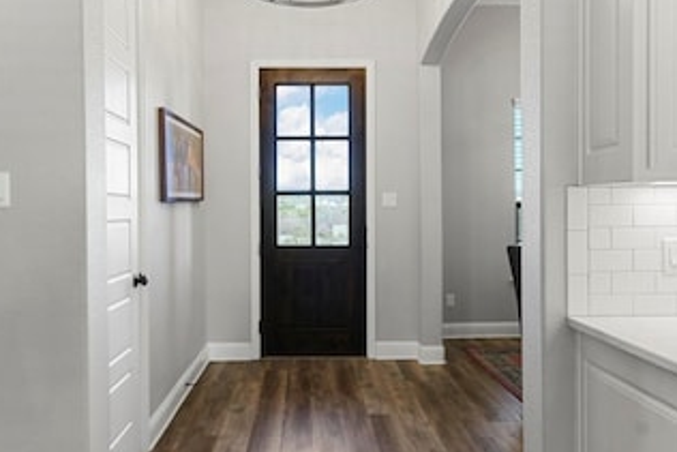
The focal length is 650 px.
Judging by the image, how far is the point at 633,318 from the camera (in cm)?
212

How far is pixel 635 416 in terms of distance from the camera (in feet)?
5.79

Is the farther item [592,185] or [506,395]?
[506,395]

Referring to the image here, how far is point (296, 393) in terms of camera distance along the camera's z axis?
4305mm

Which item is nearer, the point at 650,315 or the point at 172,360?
the point at 650,315

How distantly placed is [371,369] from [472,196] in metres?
2.05

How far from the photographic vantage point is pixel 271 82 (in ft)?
16.8

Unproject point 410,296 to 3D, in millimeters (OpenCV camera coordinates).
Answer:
(568, 562, 5232)

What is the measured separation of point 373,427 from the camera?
3.64 meters

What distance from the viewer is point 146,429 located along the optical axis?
3.24 m

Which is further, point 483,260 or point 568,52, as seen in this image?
point 483,260

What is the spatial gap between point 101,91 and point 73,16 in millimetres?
284

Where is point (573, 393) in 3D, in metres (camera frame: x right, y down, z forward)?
(0.76, 0.54, 2.15)

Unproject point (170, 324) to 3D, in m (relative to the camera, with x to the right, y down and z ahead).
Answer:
(-1.02, 0.59, 3.88)

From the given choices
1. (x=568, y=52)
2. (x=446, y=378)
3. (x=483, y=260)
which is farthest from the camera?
(x=483, y=260)

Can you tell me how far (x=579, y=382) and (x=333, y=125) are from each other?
3.42 metres

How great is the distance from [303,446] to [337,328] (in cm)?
195

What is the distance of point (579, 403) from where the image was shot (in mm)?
2127

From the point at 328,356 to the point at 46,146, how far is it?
11.8 ft

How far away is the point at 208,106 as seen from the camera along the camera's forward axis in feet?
16.7

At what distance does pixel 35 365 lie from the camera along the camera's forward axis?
2043 millimetres

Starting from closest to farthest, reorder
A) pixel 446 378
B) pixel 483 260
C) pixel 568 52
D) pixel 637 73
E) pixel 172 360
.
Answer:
1. pixel 637 73
2. pixel 568 52
3. pixel 172 360
4. pixel 446 378
5. pixel 483 260

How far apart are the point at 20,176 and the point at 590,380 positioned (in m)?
1.90
